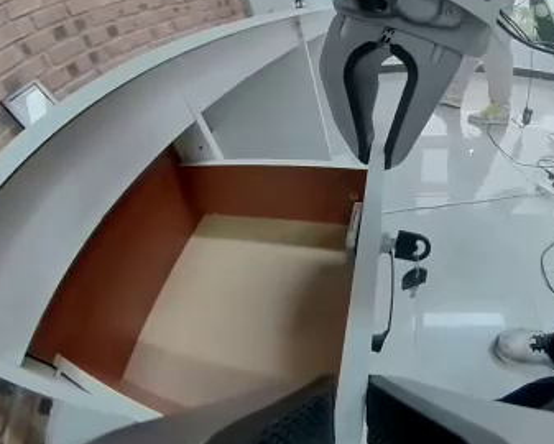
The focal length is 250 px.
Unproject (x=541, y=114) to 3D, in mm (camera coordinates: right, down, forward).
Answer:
(1786, -881, 1079)

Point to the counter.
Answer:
(63, 181)

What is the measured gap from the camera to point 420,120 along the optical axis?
156mm

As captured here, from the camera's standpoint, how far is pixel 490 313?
0.508m

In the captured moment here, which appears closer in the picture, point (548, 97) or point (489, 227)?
point (489, 227)

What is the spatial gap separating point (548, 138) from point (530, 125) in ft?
0.577

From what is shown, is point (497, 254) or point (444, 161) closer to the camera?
point (497, 254)

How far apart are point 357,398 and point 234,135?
908mm

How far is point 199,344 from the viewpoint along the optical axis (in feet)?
0.802

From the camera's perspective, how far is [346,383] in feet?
0.302

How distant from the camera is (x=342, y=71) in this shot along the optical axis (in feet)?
0.547

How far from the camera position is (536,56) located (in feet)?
4.507

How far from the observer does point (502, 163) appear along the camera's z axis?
88.7 cm

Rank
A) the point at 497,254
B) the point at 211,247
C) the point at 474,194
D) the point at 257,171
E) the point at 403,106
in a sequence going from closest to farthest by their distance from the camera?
the point at 403,106
the point at 257,171
the point at 211,247
the point at 497,254
the point at 474,194

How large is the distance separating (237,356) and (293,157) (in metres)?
0.759

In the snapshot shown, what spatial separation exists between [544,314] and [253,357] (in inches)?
32.92

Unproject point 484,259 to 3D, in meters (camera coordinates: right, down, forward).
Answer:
(0.676, 0.107, 0.625)

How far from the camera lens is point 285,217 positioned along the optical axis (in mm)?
343
